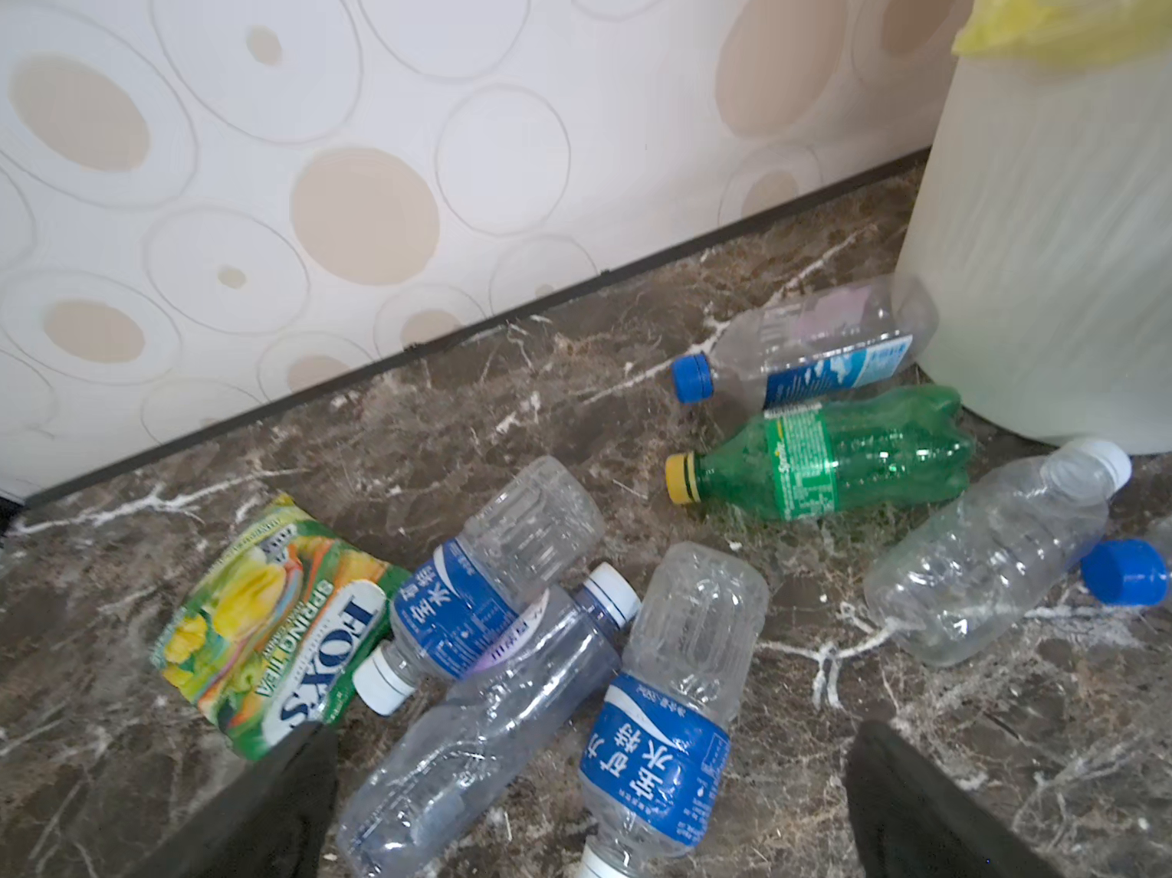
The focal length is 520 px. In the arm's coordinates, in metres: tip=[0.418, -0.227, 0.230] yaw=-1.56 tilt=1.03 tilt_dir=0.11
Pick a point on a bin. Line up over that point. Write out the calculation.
Bin: pixel (1134, 239)
Spot straight below the gripper: (644, 782)
Offset right in the picture ~ 0.219 m
Offset up in the picture ~ 0.175 m
Picture right, in the arm's axes = (cos(yaw), sin(yaw)) = (cos(-1.56), sin(-1.56)) = (0.011, -1.000)
Picture up, in the arm's axes = (-sin(yaw), cos(yaw)) = (1.000, 0.011)
Move = offset right * picture right + offset up * picture up = 0.219 * (0.011, -1.000) + 0.175 * (1.000, 0.011) = (0.177, -0.217) m
Target = tip + move = (0.418, -0.227) + (0.177, -0.217) = (0.595, -0.444) m
Distance to move = sqrt(0.177**2 + (-0.217)**2) = 0.280 m
Lined up already (within 0.02 m)? 0.280 >= 0.02, so no
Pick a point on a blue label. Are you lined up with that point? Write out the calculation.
Blue label: pixel (662, 718)
Spot straight below the gripper: (644, 782)
Offset right in the picture ~ 0.010 m
Offset up in the picture ~ 0.024 m
Picture right, in the arm's axes = (cos(yaw), sin(yaw)) = (cos(-1.56), sin(-1.56)) = (0.011, -1.000)
Picture up, in the arm's axes = (-sin(yaw), cos(yaw)) = (1.000, 0.011)
Move = offset right * picture right + offset up * picture up = 0.010 * (0.011, -1.000) + 0.024 * (1.000, 0.011) = (0.024, -0.010) m
Target = tip + move = (0.418, -0.227) + (0.024, -0.010) = (0.442, -0.237) m
Distance to move = sqrt(0.024**2 + (-0.010)**2) = 0.026 m
Lined up (within 0.02 m)? 0.026 >= 0.02, so no
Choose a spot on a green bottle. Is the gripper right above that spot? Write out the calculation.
Green bottle: pixel (831, 453)
Spot straight below the gripper: (644, 782)
Offset right in the picture ~ 0.112 m
Offset up in the picture ~ 0.142 m
Picture right, in the arm's axes = (cos(yaw), sin(yaw)) = (cos(-1.56), sin(-1.56)) = (0.011, -1.000)
Picture up, in the arm's axes = (-sin(yaw), cos(yaw)) = (1.000, 0.011)
Move = offset right * picture right + offset up * picture up = 0.112 * (0.011, -1.000) + 0.142 * (1.000, 0.011) = (0.143, -0.110) m
Target = tip + move = (0.418, -0.227) + (0.143, -0.110) = (0.561, -0.337) m
Distance to move = sqrt(0.143**2 + (-0.110)**2) = 0.180 m
Lined up (within 0.02 m)? 0.180 >= 0.02, so no
